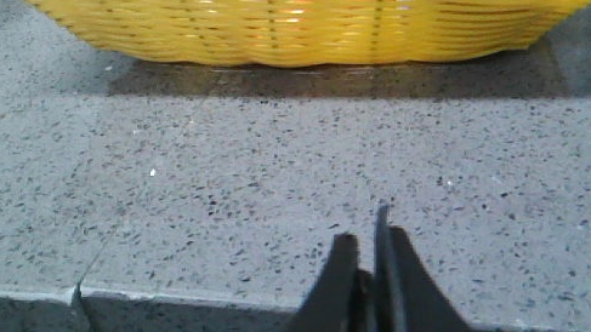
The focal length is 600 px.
[request] Estimate depth: the yellow basket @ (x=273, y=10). Tell me briefly.
[reply] Estimated at 0.256 m.
[request] How far sideways must you move the gripper to be aligned with the yellow basket? Tell me briefly.
[reply] For the yellow basket: 0.041 m to the left.
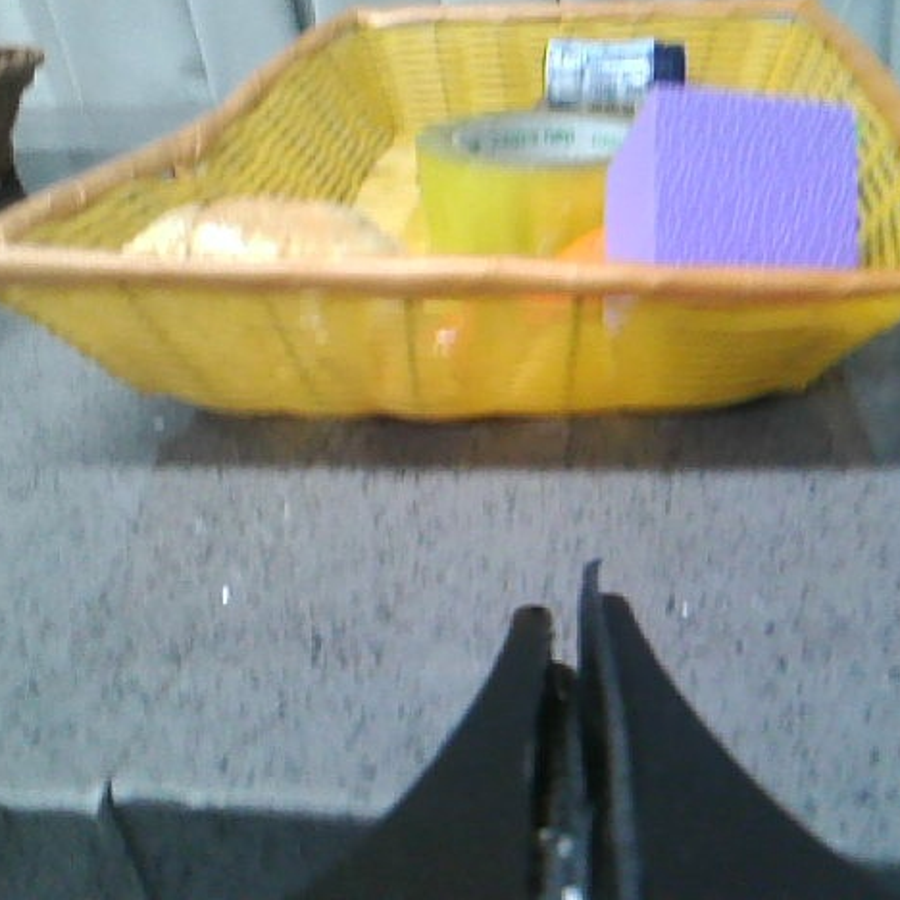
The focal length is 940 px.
[request] Estimate depth: the yellow basket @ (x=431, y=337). Tell me briefly.
[reply] Estimated at 0.265 m.
[request] How far sideways must you move the gripper to be aligned with the purple block? Tell me briefly.
[reply] For the purple block: 0.042 m to the right.
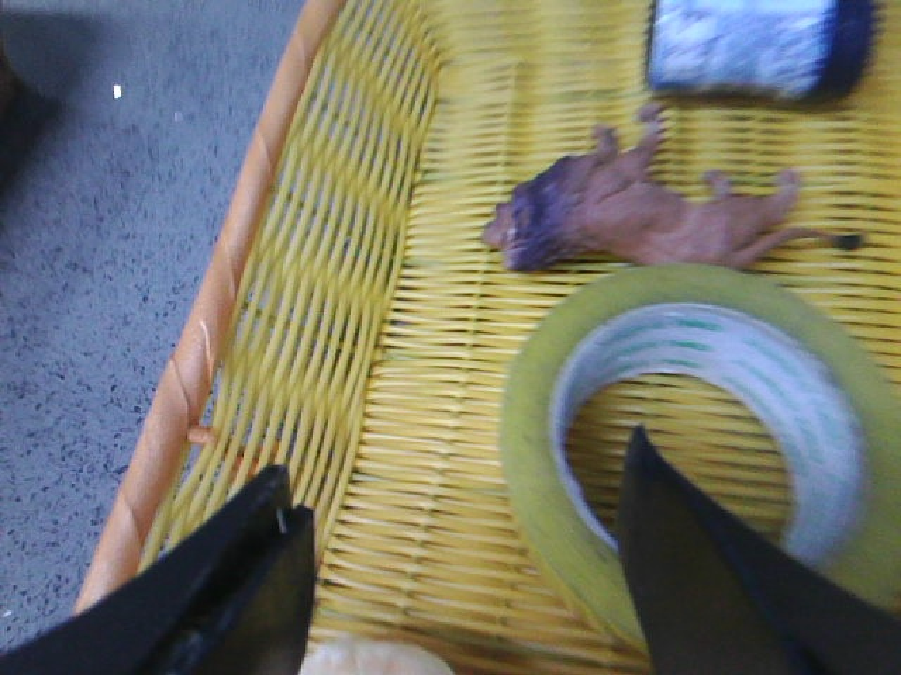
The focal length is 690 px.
[request] Estimate depth: the yellow basket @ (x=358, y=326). Tell me briefly.
[reply] Estimated at 0.271 m.
[request] How far sideways must you move the gripper to be aligned with the tape @ (x=724, y=326)? Tell me briefly.
[reply] For the tape @ (x=724, y=326): 0.083 m to the right.
